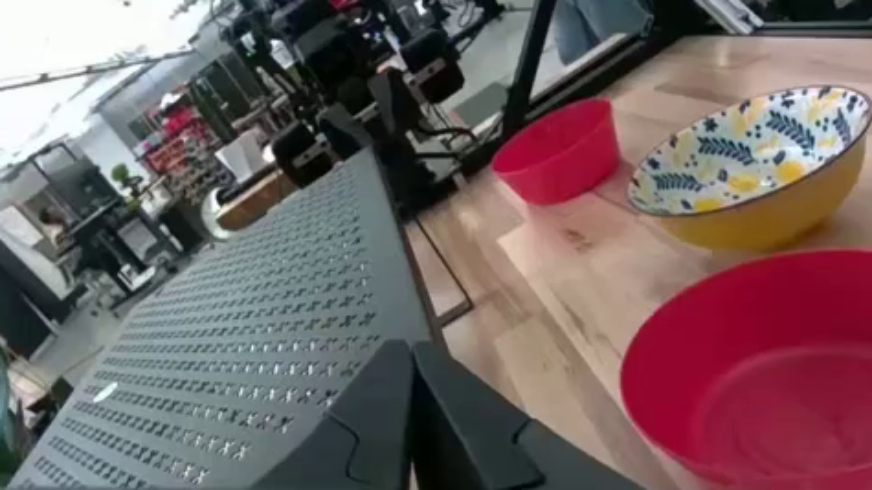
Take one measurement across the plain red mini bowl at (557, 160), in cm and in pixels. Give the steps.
Actual size ≈ 10.2 cm
Edges: (504, 180), (613, 132)
Size in pixels = √((613 - 504)² + (180 - 132)²) = 119 px
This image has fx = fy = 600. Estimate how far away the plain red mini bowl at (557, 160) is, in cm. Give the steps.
Distance = focal length × actual size / size in pixels = 600 × 10.2 / 119 = 51.4 cm
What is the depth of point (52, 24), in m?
4.23
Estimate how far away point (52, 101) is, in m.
4.33
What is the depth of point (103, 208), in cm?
446.0
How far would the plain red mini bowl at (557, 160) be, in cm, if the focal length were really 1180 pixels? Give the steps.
Distance = focal length × actual size / size in pixels = 1180 × 10.2 / 119 = 101.1 cm
